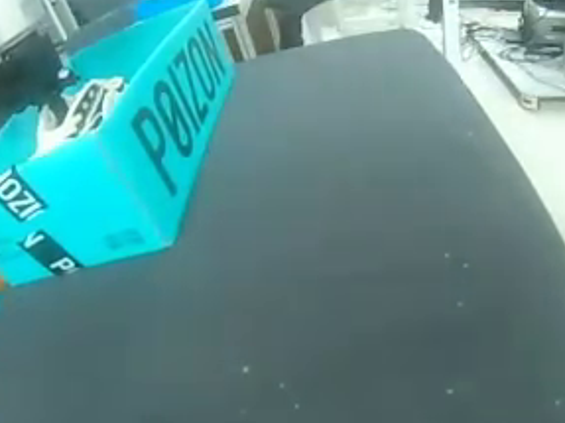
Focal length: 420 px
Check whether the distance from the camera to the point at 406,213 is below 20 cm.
No

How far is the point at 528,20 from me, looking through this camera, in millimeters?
1816 mm

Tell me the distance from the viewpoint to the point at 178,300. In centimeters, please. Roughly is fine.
38 cm

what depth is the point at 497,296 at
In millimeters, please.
286 mm

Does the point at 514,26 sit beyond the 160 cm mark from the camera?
Yes

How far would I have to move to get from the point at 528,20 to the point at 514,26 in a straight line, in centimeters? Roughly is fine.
44 cm

